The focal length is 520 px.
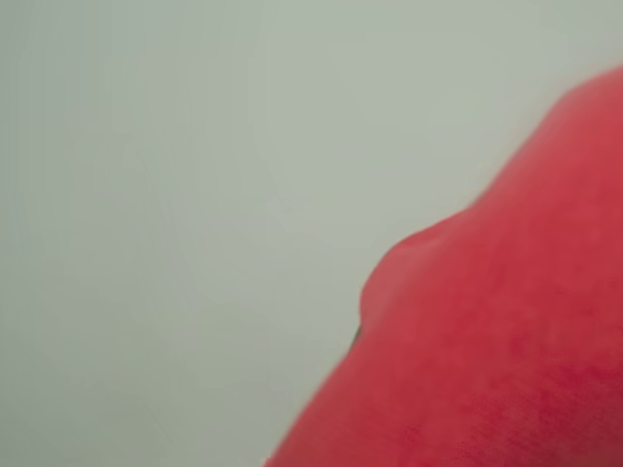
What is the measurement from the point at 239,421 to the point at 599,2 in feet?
2.371

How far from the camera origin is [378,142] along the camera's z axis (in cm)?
60.9

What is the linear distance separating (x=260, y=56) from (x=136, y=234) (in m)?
0.291

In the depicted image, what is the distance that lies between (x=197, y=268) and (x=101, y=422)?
1.105 ft

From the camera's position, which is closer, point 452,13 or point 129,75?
point 452,13

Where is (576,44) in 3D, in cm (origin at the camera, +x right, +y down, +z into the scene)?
(27.7, -20.1, 51.4)

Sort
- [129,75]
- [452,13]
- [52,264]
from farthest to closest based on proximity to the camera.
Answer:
[52,264] → [129,75] → [452,13]

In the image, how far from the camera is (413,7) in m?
0.551

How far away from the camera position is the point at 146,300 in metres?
0.763

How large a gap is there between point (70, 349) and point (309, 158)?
1.576 ft

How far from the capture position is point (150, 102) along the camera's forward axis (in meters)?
0.670

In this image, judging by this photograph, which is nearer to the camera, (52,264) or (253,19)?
(253,19)

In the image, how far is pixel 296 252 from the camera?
0.681m

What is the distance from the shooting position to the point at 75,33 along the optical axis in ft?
2.187

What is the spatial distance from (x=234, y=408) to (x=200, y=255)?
0.796 ft

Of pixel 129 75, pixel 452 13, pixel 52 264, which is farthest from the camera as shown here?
pixel 52 264

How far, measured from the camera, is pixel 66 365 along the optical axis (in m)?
0.835

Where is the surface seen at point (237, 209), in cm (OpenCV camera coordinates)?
(-9.2, -3.1, 68.4)

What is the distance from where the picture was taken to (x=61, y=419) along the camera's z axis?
874 mm

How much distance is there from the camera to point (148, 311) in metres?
0.767

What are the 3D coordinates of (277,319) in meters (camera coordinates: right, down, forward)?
(-0.047, 0.119, 0.720)

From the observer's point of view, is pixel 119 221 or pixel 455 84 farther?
pixel 119 221

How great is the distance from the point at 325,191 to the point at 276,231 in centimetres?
8.6
